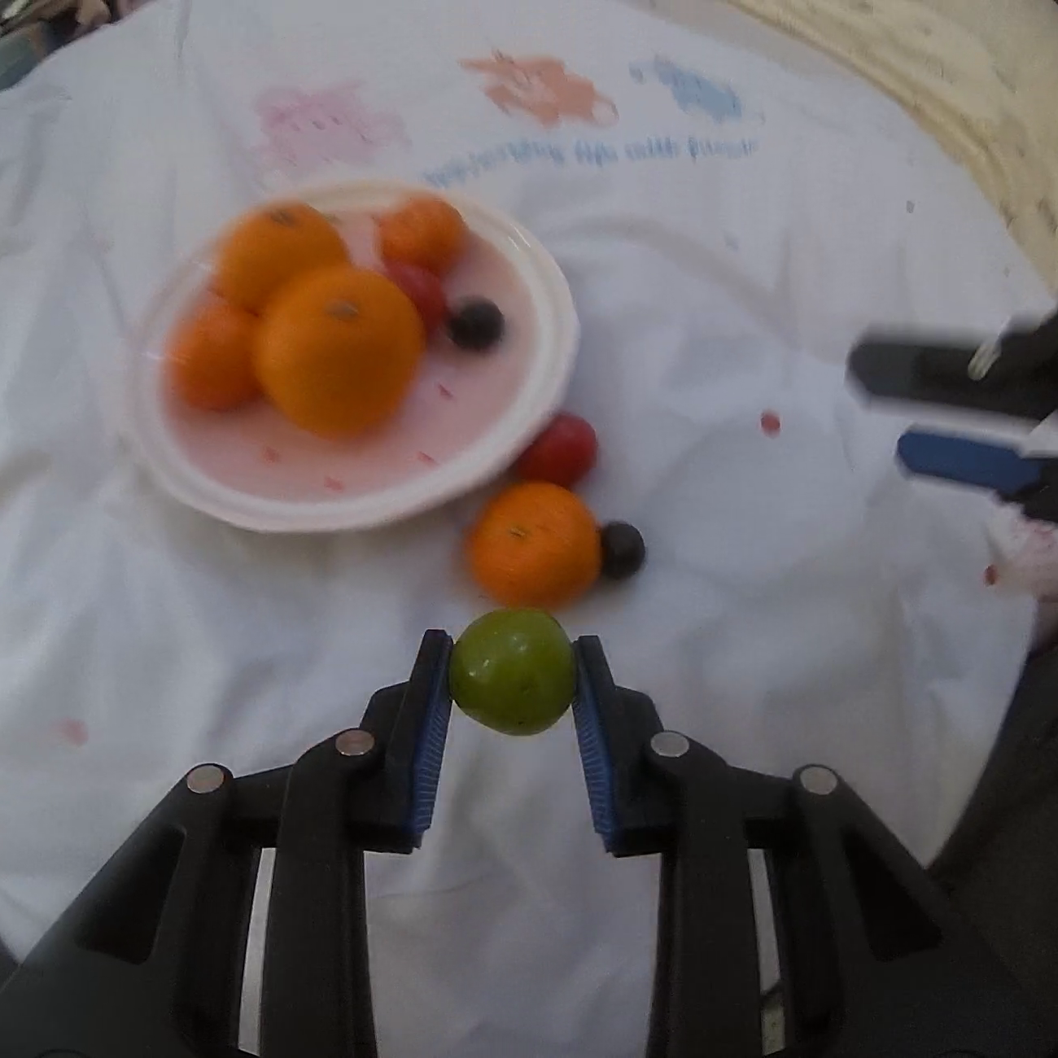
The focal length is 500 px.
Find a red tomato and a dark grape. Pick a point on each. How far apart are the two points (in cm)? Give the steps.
Red tomato: pixel (559, 448), depth ~ 18.0 cm
Dark grape: pixel (622, 548), depth ~ 17.4 cm
Offset across the image ~ 4.2 cm
Depth offset = 18.0 - 17.4 = 0.6 cm
Total distance = sqrt(offset across the image**2 + depth offset**2) = sqrt(4.2**2 + 0.6**2) = 4.2 cm
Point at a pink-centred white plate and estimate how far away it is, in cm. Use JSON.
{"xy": [508, 456], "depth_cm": 17.0}
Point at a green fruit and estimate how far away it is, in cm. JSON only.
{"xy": [512, 683], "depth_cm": 10.6}
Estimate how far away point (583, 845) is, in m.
0.143
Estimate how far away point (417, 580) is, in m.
0.175
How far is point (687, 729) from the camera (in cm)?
16.1
